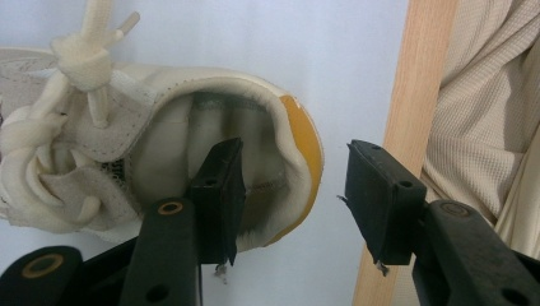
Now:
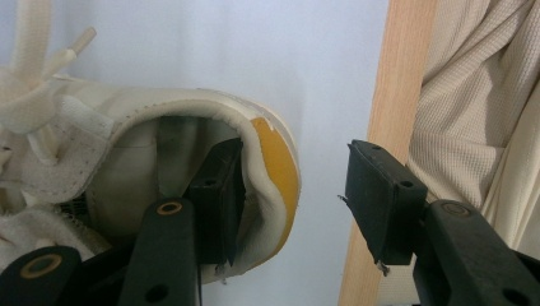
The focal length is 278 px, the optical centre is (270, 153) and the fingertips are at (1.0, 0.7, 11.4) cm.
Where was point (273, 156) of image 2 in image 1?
[300, 129]
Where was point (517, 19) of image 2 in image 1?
[539, 23]
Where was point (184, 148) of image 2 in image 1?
[212, 128]
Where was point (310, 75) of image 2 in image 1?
[330, 69]
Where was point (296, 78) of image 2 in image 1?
[317, 71]
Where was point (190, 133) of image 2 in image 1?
[218, 114]
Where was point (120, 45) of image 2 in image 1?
[158, 31]
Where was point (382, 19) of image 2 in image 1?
[403, 18]
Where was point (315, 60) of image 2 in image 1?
[335, 54]
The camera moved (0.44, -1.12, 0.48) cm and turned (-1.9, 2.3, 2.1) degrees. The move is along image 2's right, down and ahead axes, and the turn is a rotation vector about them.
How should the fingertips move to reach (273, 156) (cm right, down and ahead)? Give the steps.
In image 1: (300, 129)
Lens distortion: small
Without the rotation = (300, 129) rotated by (1.9, -2.3, -2.1) degrees = (288, 119)
Shift in y = 119 - 156 = -37 px
Pixels from centre = 119 - 153 = -34 px
Depth = (focal length * move down - pixels from centre * move ahead) / shift = (278 * (-1.12) - (-34) * 0.48) / (-37) = (-311.36 - (-16.32)) / (-37) = -295.04 / (-37) = 8.0 cm
Right of the camera = (x - centre x) * depth / focal length = (273 - 270) * 8.0 / 278 = 0.1 cm
Down from the camera = (y - centre y) * depth / focal length = (156 - 153) * 8.0 / 278 = 0.1 cm
Offset = (right, down, depth) - fingertips = (0.1, 0.1, 8.0) - (1.0, 0.7, 11.4) = (-0.9, -0.6, -3.4) cm
Would the fingertips close on that exact spot? maybe
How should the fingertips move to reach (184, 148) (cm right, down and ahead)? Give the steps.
In image 1: (212, 128)
Lens distortion: small
Without the rotation = (212, 128) rotated by (1.9, -2.3, -2.1) degrees = (199, 121)
Shift in y = 121 - 148 = -27 px
Pixels from centre = 121 - 153 = -32 px
Depth = (focal length * move down - pixels from centre * move ahead) / shift = (278 * (-1.12) - (-32) * 0.48) / (-27) = (-311.36 - (-15.36)) / (-27) = -296 / (-27) = 11.0 cm
Right of the camera = (x - centre x) * depth / focal length = (184 - 270) * 11.0 / 278 = -3.4 cm
Down from the camera = (y - centre y) * depth / focal length = (148 - 153) * 11.0 / 278 = -0.2 cm
Offset = (right, down, depth) - fingertips = (-3.4, -0.2, 11.0) - (1.0, 0.7, 11.4) = (-4.4, -0.9, -0.4) cm
Would the fingertips close on that exact spot? maybe
